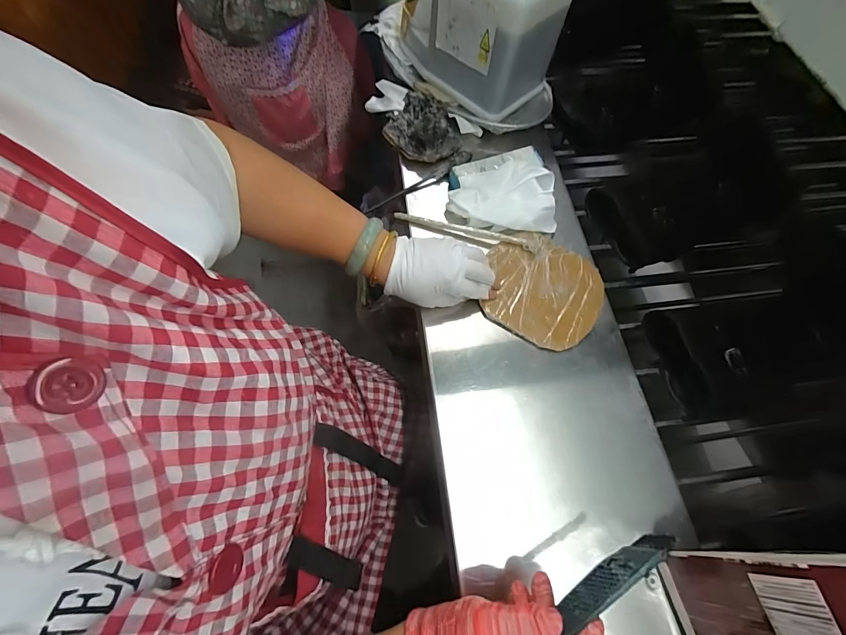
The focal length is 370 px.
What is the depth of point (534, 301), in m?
0.46
